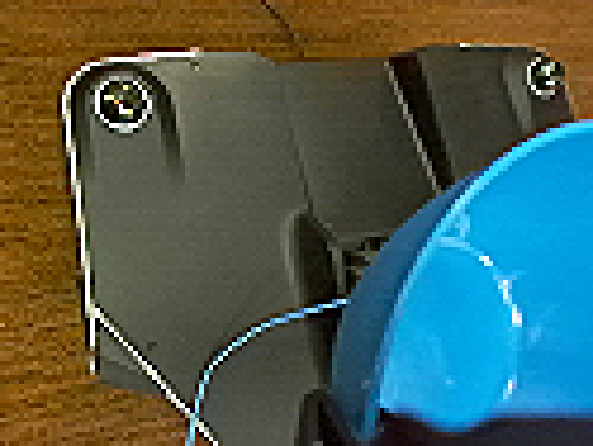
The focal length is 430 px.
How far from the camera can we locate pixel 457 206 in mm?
117

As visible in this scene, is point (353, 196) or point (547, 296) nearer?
point (547, 296)

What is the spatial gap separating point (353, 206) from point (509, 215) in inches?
13.20

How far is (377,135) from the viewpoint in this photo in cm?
54.6

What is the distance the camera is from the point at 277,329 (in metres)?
0.41

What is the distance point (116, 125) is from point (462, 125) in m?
0.41

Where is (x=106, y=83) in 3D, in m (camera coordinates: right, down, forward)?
(-0.185, -0.136, 0.405)

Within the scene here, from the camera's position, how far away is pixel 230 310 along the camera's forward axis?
1.317ft

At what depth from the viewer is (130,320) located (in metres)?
0.37

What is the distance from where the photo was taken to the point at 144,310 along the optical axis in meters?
0.38

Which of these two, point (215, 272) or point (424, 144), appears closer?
point (215, 272)

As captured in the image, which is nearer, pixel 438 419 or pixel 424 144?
pixel 438 419

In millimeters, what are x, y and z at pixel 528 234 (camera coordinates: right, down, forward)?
(89, 5, 174)

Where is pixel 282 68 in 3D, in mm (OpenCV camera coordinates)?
(-19, -192, 537)

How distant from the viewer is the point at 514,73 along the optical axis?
59.3 cm

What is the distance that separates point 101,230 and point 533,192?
347 mm

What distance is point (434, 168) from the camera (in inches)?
21.56

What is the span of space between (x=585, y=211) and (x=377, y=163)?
0.38 meters

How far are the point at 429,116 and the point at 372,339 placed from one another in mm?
482

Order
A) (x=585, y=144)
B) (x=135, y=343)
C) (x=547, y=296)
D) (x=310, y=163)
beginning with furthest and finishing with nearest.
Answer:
(x=310, y=163) > (x=135, y=343) > (x=547, y=296) > (x=585, y=144)

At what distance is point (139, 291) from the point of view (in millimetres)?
382

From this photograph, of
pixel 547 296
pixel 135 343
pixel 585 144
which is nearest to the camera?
pixel 585 144

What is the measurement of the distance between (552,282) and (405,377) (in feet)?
0.23
